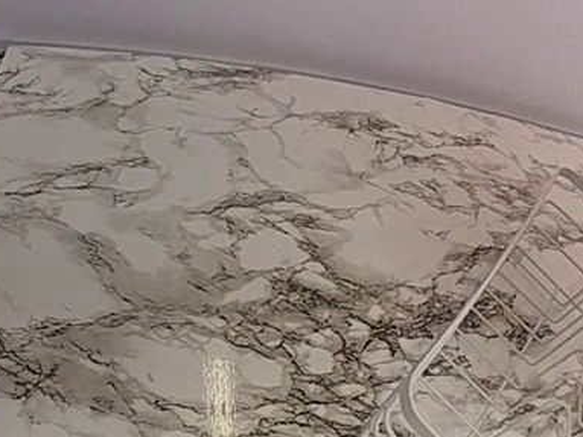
Find the depth of the spot at (x=413, y=239). Reply in plain English.
The camera depth at the spot at (x=413, y=239) is 18.4 inches.

What's the range from the camera to the spot at (x=538, y=185)? Reply in plain English.
The depth of the spot at (x=538, y=185) is 23.4 inches.

If I drew a straight line from the spot at (x=556, y=253) to the spot at (x=413, y=239), how long would it be? Reply in plain English.
The straight-line distance between the spot at (x=556, y=253) and the spot at (x=413, y=239) is 7.7 inches.

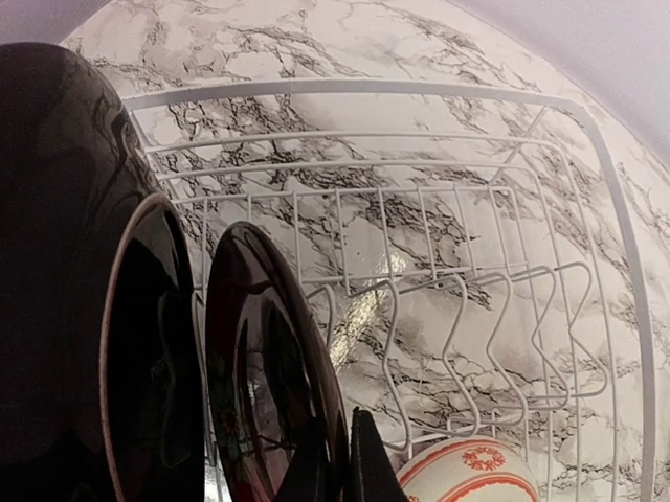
Find the depth of the spot at (x=570, y=43). Reply in plain English.
The camera depth at the spot at (x=570, y=43) is 12.4 inches.

What's the range from the camera to the spot at (x=137, y=29)? Reply in plain English.
The depth of the spot at (x=137, y=29) is 12.4 inches.

If I drew a straight line from the spot at (x=590, y=369) to the spot at (x=137, y=29), how long would it be? Reply in plain English.
The straight-line distance between the spot at (x=590, y=369) and the spot at (x=137, y=29) is 22.4 inches.

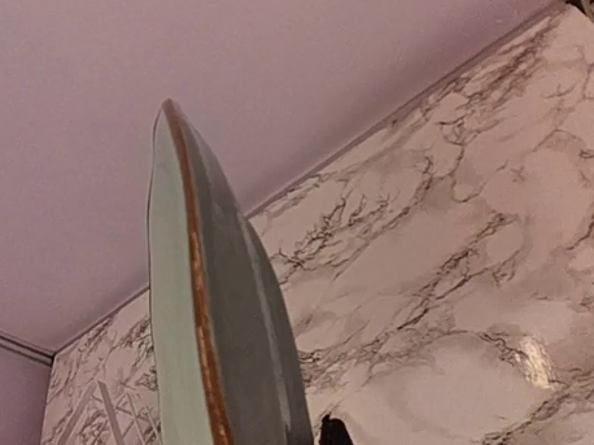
Find the depth of the spot at (x=400, y=362). Reply in plain English.
The camera depth at the spot at (x=400, y=362) is 13.3 inches.

What's the range from the camera to the spot at (x=21, y=190)? Reply in plain English.
The depth of the spot at (x=21, y=190) is 20.9 inches.

If I drew a straight line from the spot at (x=392, y=315) to the spot at (x=353, y=308), how long would it be? Reply in plain English.
The straight-line distance between the spot at (x=392, y=315) and the spot at (x=353, y=308) is 1.7 inches.

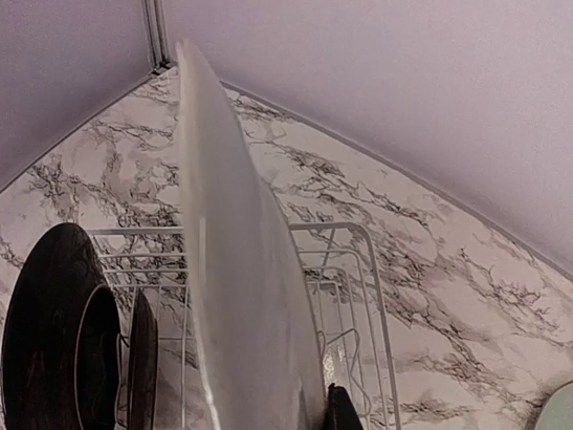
Find the depth of the spot at (x=468, y=422). Reply in plain English.
The camera depth at the spot at (x=468, y=422) is 13.1 inches.

What's the range from the camera to the spot at (x=43, y=381)? Reply in plain English.
The depth of the spot at (x=43, y=381) is 6.1 inches.

If I drew a straight line from the spot at (x=43, y=381) to the spot at (x=468, y=422), how long would it be? Reply in plain English.
The straight-line distance between the spot at (x=43, y=381) and the spot at (x=468, y=422) is 16.4 inches.

